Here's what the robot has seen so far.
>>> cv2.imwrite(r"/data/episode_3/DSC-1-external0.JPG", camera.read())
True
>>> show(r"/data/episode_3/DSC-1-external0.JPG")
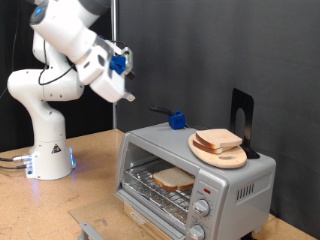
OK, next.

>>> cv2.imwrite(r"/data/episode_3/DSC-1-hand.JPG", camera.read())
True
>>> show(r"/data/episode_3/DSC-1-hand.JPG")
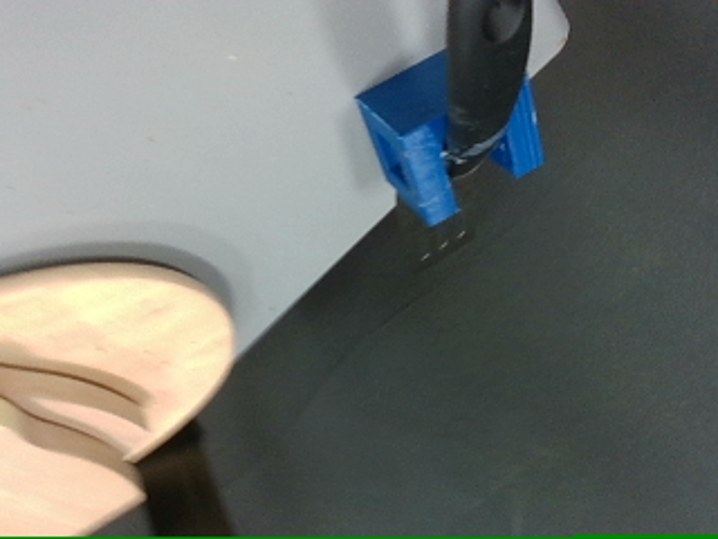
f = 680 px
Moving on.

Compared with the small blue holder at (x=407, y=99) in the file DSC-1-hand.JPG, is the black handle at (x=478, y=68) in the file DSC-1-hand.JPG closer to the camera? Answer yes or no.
yes
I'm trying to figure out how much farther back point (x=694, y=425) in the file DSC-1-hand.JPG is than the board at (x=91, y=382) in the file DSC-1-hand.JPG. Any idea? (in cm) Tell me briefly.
by 8.2 cm
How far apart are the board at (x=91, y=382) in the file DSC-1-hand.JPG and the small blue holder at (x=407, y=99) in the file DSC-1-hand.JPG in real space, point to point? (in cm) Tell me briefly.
Straight line: 16.0 cm.
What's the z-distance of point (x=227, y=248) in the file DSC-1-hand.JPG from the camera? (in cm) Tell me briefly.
Close to 27.7 cm.
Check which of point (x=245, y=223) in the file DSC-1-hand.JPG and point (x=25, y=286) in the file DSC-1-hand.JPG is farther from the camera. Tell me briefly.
Point (x=245, y=223) in the file DSC-1-hand.JPG, it's more distant.
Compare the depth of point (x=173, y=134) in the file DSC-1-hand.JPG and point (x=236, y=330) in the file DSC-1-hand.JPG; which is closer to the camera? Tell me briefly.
That would be point (x=173, y=134) in the file DSC-1-hand.JPG.
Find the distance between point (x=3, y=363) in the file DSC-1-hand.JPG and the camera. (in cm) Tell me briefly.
It's 24.0 cm away.
